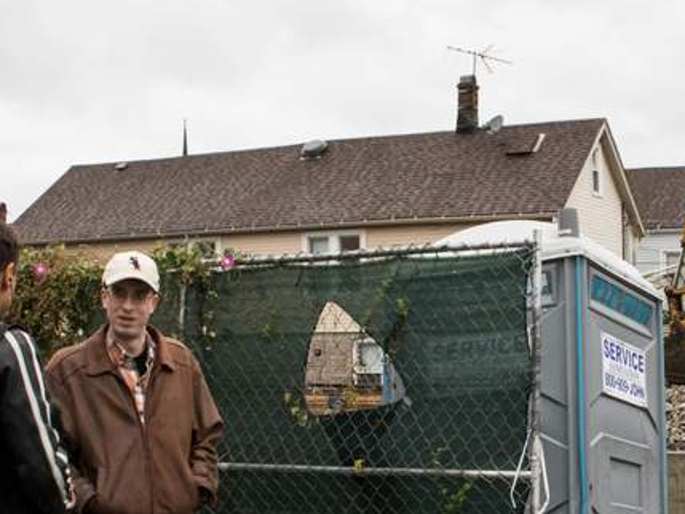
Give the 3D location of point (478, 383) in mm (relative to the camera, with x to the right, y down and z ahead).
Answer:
(585, 549, 4917)

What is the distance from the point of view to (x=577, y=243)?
5.21 m

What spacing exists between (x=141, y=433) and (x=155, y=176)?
1336 inches

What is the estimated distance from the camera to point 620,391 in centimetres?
547

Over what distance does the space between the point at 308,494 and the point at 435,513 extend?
67 cm

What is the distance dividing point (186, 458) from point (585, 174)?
27526mm

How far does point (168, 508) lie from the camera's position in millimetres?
4004

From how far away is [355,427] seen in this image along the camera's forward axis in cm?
524

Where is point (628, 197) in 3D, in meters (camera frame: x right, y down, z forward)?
(8.66, -1.84, 34.21)

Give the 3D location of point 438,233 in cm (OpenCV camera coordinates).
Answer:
(251, -60, 2999)

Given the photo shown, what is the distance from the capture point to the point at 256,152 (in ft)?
119

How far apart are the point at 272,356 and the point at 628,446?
1.79m

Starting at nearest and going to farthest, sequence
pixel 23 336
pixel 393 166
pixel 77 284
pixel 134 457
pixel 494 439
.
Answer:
pixel 23 336
pixel 134 457
pixel 494 439
pixel 77 284
pixel 393 166

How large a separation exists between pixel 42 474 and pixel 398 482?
236 cm

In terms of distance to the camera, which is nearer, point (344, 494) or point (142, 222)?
point (344, 494)

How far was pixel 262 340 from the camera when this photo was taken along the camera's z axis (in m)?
5.57

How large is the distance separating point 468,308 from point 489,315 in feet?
0.36

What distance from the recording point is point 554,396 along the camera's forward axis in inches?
203

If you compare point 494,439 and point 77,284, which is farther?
point 77,284

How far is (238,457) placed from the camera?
18.4 feet

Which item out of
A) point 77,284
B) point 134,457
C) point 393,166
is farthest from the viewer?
point 393,166

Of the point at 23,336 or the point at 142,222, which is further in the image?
the point at 142,222

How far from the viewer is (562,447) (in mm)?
5136
